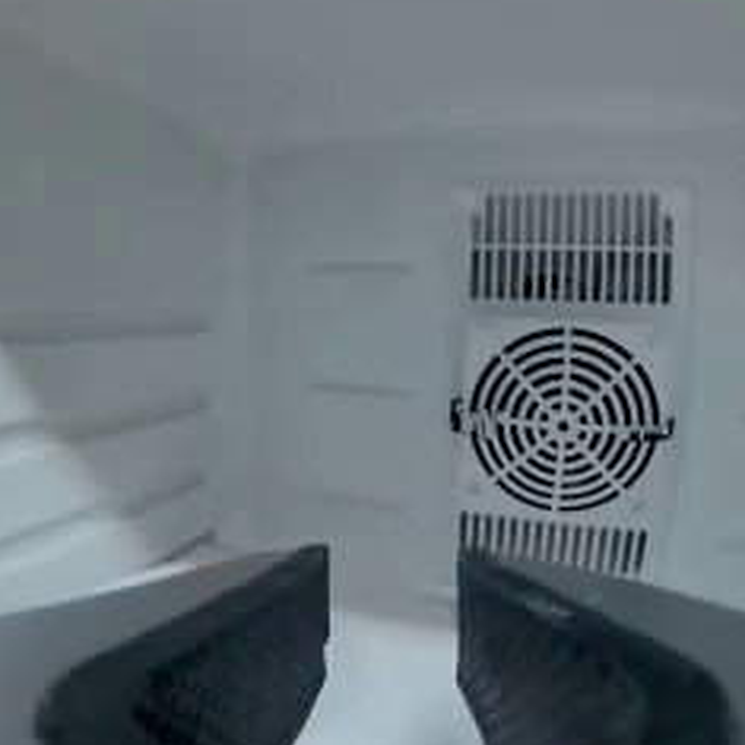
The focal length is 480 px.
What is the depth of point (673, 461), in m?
0.184
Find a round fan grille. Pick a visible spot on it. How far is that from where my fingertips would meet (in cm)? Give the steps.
Where the fingertips would meet: at (370, 543), depth ≈ 10.7 cm
Round fan grille: at (565, 407), depth ≈ 19.3 cm
Forward = object depth - fingertip depth = 19.3 - 10.7 = 8.6 cm
Right of the fingertips ≈ 7.7 cm
Down from the fingertips ≈ -1.6 cm
Total distance = sqrt(forward^2 + right^2 + down^2) = sqrt(8.6^2 + 7.7^2 + (-1.6)^2) = 11.7 cm
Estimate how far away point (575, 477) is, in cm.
19.4
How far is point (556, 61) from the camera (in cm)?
15.8
